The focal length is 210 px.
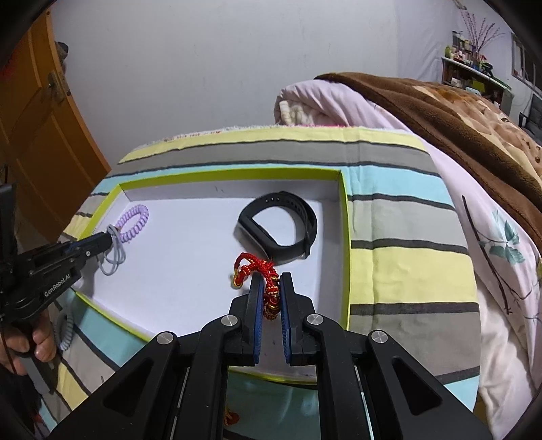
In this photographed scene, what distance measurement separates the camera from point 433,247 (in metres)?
0.129

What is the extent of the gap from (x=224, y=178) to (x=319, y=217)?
0.097 meters

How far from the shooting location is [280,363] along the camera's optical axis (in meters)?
0.107

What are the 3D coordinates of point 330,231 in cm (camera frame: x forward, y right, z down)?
(16.1, 4.8, 0.4)

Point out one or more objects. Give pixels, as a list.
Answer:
- red knotted cord (271, 291)

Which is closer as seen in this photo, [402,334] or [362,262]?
[402,334]

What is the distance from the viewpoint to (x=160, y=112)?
95.8 centimetres

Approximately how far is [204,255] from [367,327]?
13.6 centimetres

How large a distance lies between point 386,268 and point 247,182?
0.140 m

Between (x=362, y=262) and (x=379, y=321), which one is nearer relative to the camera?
(x=379, y=321)

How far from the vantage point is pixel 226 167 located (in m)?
0.249

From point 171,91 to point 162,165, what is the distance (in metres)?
0.959

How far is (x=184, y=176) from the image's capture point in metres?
0.204

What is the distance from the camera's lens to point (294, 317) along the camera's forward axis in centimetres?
7.9

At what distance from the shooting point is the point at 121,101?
810 mm

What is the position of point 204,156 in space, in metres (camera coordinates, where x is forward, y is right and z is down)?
(0.280, -0.094, -0.103)

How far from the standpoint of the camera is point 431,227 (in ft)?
0.460

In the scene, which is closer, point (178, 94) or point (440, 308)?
point (440, 308)
